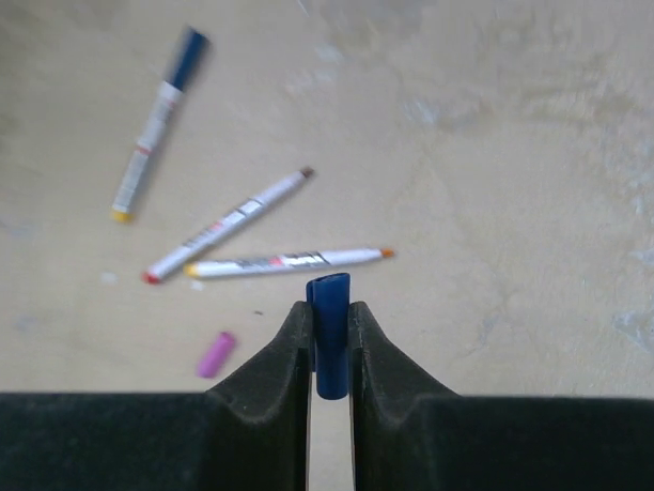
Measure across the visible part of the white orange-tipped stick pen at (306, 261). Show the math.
Real span ~ 13.9 cm
Edge pixels: (185, 271), (394, 254)
Span in the image = sqrt((394 - 185)**2 + (271 - 254)**2) = 210 px
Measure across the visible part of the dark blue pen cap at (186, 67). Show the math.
Real span ~ 4.0 cm
Edge pixels: (179, 90), (199, 32)
Span in the image = sqrt((199 - 179)**2 + (90 - 32)**2) = 61 px
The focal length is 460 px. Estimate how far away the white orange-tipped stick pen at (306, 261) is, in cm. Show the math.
Distance = focal length * real span / span in the image = 460 * 13.9 / 210 = 30.4 cm
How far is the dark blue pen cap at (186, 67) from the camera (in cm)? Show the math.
Distance = focal length * real span / span in the image = 460 * 4.0 / 61 = 30.2 cm
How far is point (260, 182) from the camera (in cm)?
30.2
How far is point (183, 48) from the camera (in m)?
0.311
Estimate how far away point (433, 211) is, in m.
0.275
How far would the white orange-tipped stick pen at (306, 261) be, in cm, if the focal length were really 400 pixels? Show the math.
Distance = focal length * real span / span in the image = 400 * 13.9 / 210 = 26.5 cm
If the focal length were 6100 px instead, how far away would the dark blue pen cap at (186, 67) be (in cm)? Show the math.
Distance = focal length * real span / span in the image = 6100 * 4.0 / 61 = 400.0 cm
